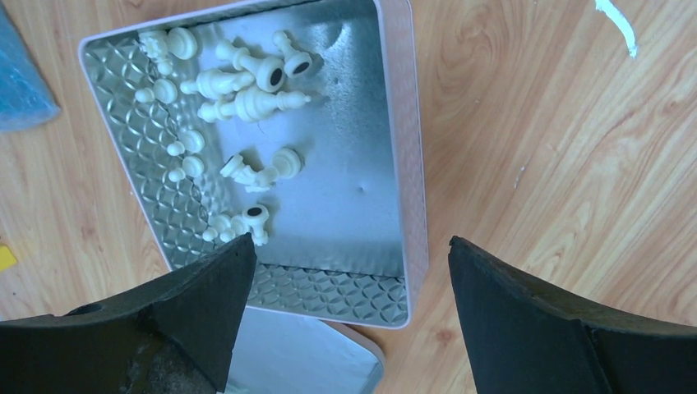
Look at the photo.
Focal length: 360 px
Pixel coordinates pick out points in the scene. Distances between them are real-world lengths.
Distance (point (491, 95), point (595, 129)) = 0.050 meters.
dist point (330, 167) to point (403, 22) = 0.096 meters.
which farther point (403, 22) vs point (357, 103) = Point (357, 103).
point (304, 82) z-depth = 0.201 meters.
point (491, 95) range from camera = 0.175 meters.
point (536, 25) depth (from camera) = 0.156 meters.
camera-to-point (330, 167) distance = 0.225 meters.
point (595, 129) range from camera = 0.166 meters.
